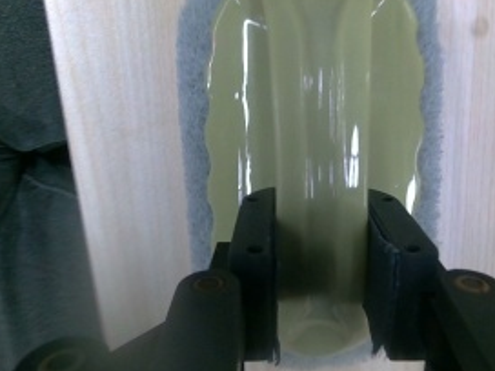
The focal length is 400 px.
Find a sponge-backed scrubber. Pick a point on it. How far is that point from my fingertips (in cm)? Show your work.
Where the fingertips would meet: at (312, 221), depth ≈ 11.2 cm
Sponge-backed scrubber: at (312, 17), depth ≈ 8.7 cm
Forward = object depth − fingertip depth = 8.7 − 11.2 = -2.5 cm
Right of the fingertips ≈ -0.2 cm
Down from the fingertips ≈ -4.7 cm
Straight-line distance = √(forward² + right² + down²) = √((-2.5)² + (-0.2)² + (-4.7)²) = 5.3 cm
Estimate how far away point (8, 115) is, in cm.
25.0
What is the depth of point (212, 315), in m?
0.06
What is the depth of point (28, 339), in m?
0.24
